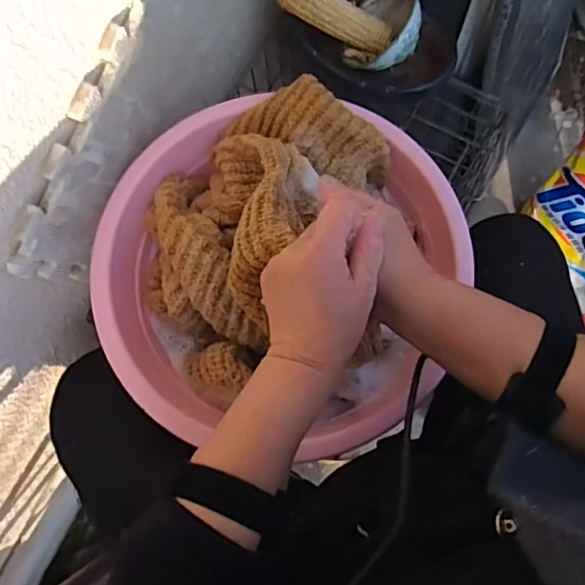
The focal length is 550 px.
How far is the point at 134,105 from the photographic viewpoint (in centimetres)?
56.4

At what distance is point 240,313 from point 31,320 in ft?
0.792

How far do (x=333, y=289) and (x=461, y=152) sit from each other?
2.177 feet

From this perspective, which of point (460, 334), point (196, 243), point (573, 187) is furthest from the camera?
point (573, 187)

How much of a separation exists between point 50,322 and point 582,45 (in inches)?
48.38

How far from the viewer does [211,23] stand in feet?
2.081

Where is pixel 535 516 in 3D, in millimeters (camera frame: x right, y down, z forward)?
(111, 101, 241)

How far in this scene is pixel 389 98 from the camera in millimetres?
655

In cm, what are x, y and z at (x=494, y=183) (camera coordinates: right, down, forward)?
(42.9, -23.0, 110.1)

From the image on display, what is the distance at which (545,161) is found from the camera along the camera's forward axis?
3.603ft

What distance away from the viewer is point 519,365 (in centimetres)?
34.9

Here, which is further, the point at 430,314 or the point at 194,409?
the point at 194,409

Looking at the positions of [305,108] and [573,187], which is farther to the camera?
[573,187]

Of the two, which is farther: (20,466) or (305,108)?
(20,466)

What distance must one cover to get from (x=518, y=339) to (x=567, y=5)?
85.4 cm

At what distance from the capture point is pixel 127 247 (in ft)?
1.828

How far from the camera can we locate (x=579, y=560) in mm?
209

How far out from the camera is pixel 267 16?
28.72 inches

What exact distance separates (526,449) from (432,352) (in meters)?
0.090

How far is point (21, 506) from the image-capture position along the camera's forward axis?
0.796 metres

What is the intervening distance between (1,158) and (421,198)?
380mm

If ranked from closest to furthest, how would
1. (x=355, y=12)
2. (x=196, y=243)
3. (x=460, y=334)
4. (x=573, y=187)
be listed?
(x=460, y=334) → (x=196, y=243) → (x=355, y=12) → (x=573, y=187)

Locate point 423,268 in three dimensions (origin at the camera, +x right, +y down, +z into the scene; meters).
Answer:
(0.098, -0.018, 0.390)
